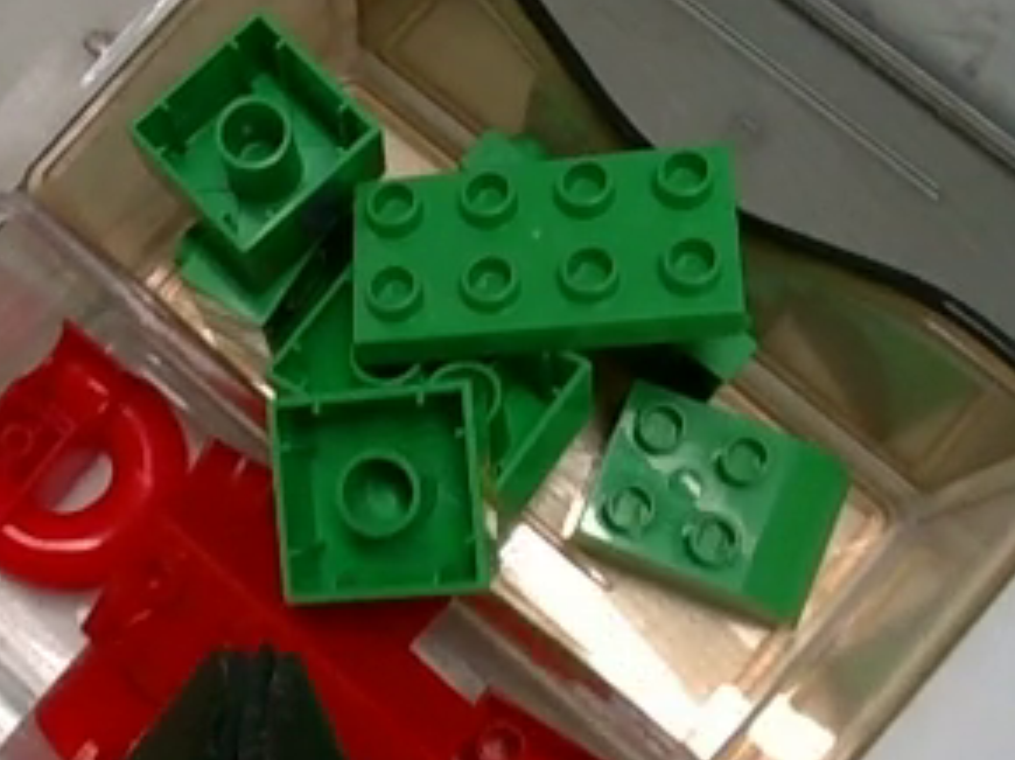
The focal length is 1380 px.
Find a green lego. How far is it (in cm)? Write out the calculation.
Pixel: (715, 502)
Endpoints: (605, 459), (823, 546)
Apparent span = √((823 − 605)² + (546 − 459)²) = 235 px
Real span ≈ 4.4 cm
Distance = focal length × real span / apparent span = 1380 × 4.4 / 235 = 25.8 cm
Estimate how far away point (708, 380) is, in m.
0.25
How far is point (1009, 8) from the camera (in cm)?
25.5
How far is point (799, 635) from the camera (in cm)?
26.8
